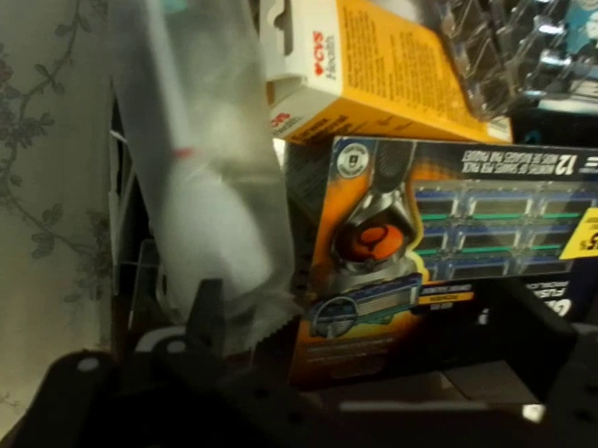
* **camera depth of the dark-blue Gillette box seen at (445, 244):** 10 in.
* **range to the surface at (41, 345):** 11 in.
* **nearer the camera, the surface at (501, 432) or the surface at (139, 253):** The surface at (501, 432).
* **est. distance the dark-blue Gillette box seen at (445, 244) to the surface at (501, 432):** 6 in.
* **nearer to lens (the surface at (19, 65) / the surface at (273, 241)):** The surface at (273, 241).
